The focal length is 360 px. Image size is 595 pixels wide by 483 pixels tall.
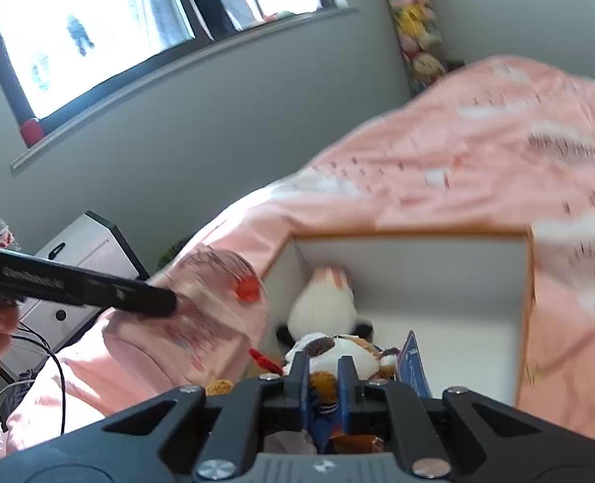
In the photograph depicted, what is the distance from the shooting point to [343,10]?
1745mm

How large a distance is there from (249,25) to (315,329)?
71.37 inches

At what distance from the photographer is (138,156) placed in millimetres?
1400

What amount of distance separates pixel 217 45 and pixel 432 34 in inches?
50.78

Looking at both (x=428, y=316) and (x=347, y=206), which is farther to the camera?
(x=347, y=206)

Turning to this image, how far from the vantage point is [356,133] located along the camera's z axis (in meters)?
0.897

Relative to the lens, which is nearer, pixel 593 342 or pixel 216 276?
pixel 216 276

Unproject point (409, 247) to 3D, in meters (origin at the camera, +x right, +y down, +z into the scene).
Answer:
(0.123, 0.006, 0.394)

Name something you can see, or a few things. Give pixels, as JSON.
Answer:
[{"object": "brown-and-white plush dog", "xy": [331, 347]}]

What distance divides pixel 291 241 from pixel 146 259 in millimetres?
1223

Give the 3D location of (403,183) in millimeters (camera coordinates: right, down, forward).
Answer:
(198, -111, 665)

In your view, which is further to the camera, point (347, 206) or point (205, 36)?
point (205, 36)

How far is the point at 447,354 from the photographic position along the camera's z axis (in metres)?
0.369

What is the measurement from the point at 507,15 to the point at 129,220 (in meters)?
2.213

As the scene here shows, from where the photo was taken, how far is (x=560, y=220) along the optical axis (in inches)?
15.38

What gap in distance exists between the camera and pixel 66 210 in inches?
49.66

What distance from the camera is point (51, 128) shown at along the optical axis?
1.199 meters

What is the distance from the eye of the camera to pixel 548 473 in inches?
1.69
